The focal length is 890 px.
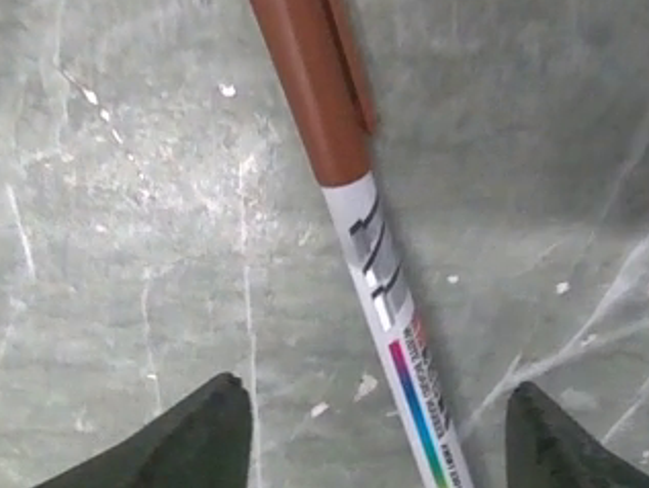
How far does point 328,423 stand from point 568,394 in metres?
0.056

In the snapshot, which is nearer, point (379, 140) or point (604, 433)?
point (379, 140)

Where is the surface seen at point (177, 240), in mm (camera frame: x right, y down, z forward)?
(-30, 0, 189)

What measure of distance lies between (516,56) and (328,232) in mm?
52

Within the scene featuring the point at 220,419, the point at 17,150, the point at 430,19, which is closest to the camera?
the point at 220,419

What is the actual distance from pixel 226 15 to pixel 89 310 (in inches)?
2.89

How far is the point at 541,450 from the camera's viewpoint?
105 mm

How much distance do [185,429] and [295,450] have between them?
10.2 cm

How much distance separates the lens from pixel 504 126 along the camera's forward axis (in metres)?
0.169

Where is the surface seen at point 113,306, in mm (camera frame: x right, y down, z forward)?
(-45, 14, 198)

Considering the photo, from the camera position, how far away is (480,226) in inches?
7.05

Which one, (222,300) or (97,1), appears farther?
(222,300)

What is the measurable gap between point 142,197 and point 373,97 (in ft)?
0.172

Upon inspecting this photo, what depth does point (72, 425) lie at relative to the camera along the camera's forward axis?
214 millimetres

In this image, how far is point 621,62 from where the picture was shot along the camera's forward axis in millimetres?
161

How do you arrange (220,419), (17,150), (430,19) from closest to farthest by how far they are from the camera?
(220,419)
(430,19)
(17,150)

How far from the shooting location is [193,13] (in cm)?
16.8

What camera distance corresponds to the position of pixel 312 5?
0.158 m

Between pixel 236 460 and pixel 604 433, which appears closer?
pixel 236 460

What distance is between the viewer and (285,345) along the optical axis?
197 mm

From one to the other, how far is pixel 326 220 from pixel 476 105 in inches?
1.52

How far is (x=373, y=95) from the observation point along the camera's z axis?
170 millimetres

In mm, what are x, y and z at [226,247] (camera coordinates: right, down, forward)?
(-20, 1, 188)
